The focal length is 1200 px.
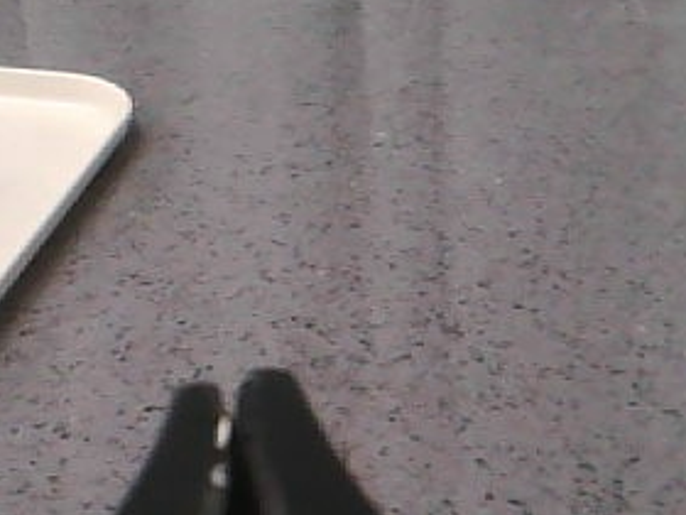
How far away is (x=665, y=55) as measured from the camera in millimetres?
540

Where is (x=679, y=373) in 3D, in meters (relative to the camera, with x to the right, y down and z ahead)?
(0.088, 0.030, 0.333)

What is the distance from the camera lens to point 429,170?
1.420ft

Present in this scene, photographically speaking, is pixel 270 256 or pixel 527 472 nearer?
pixel 527 472

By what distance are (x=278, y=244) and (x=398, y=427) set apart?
0.095 meters

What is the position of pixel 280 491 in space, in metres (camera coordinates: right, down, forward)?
(-0.005, 0.017, 0.091)

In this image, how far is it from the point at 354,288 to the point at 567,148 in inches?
5.16

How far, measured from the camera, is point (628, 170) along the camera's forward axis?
1.441 feet

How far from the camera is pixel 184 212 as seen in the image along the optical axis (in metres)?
0.397

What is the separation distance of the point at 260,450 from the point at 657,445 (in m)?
0.226

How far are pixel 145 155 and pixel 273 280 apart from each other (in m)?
0.096

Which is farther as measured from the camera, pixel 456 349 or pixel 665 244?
pixel 665 244

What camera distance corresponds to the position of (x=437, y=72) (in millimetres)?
514

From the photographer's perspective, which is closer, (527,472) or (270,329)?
(527,472)

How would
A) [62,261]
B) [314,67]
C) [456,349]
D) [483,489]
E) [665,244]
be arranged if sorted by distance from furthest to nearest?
[314,67], [665,244], [62,261], [456,349], [483,489]

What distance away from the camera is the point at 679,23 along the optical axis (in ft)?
1.886

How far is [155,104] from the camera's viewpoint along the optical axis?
475mm

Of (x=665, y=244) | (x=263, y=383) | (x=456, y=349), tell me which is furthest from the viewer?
(x=665, y=244)

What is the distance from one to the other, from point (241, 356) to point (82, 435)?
51mm

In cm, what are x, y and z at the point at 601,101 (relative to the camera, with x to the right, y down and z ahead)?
(10.3, -6.3, 49.5)

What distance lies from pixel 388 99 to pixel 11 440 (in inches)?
9.65

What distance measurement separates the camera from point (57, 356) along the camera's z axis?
1.062 ft

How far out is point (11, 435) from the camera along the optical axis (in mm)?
295
